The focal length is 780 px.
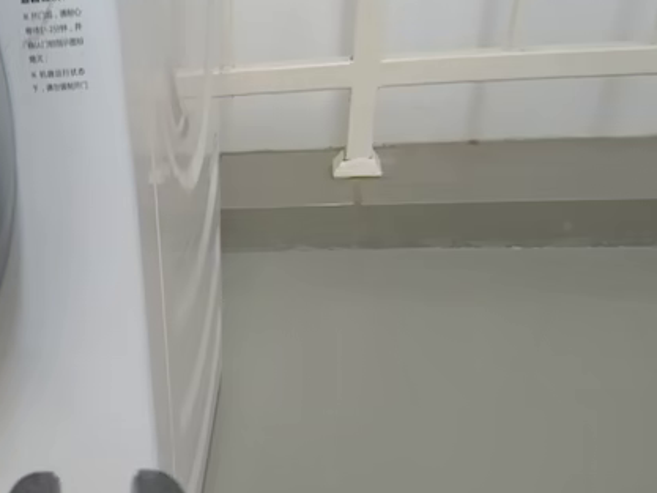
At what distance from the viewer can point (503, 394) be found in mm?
919

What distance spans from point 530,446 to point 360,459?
6.45 inches

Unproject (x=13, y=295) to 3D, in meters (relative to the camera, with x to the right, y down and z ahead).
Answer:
(-0.173, 0.024, 0.412)

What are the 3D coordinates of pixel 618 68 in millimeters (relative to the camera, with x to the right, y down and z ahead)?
(366, -229, 1241)

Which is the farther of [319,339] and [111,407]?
[319,339]

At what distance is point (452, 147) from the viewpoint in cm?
138.1

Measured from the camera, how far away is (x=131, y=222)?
1.303ft

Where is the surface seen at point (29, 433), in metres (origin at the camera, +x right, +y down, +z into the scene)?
(-0.184, 0.117, 0.457)

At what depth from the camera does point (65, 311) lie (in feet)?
1.371

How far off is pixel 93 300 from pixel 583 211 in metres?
0.936

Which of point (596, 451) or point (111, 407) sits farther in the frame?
point (596, 451)

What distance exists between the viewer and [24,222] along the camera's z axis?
0.393 m

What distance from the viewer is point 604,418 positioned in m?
0.884

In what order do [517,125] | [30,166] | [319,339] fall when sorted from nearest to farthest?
[30,166] < [319,339] < [517,125]

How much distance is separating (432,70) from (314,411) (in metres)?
0.561

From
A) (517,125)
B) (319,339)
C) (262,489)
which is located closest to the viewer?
(262,489)

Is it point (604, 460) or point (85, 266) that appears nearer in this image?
point (85, 266)

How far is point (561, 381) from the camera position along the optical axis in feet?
3.088

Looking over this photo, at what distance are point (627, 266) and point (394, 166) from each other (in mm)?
347

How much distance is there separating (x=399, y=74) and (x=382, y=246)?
0.791ft

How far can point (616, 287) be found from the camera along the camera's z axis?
115.1cm

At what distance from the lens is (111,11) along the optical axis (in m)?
0.353

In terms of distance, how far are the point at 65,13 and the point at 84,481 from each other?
0.290 meters
